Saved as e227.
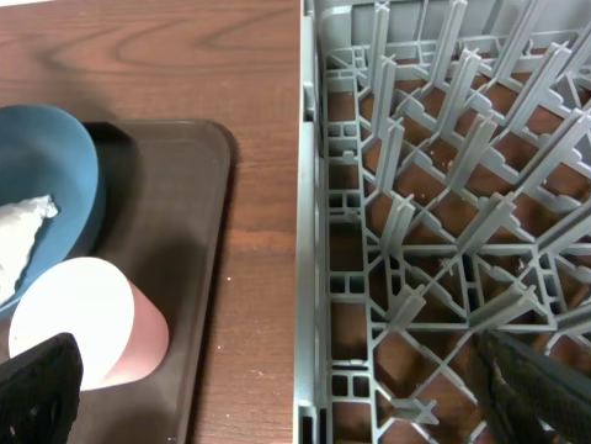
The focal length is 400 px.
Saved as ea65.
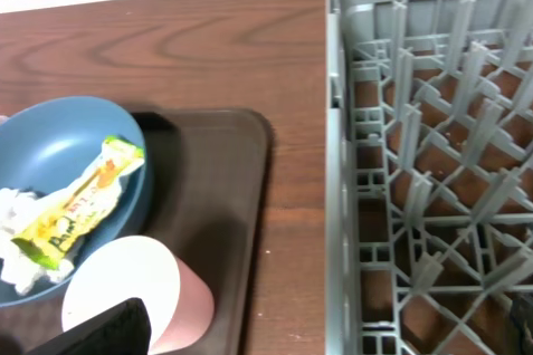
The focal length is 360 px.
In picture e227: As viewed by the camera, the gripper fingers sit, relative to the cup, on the right.
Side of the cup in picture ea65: left.
